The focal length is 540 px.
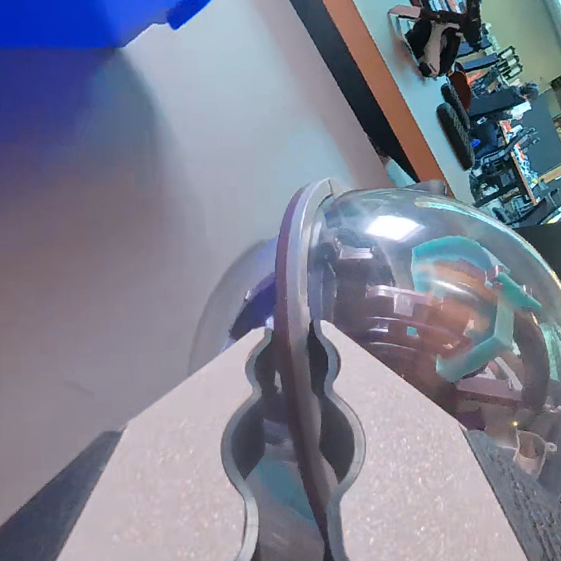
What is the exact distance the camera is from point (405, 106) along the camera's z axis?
77.5cm

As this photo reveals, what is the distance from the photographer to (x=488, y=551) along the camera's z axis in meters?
0.067

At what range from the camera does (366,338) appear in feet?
0.506

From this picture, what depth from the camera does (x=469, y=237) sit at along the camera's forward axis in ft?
0.579

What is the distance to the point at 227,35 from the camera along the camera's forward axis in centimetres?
51.6

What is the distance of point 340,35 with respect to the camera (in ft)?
2.601

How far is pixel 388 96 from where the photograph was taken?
2.541 ft

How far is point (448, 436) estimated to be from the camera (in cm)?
9.0

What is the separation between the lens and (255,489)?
240mm
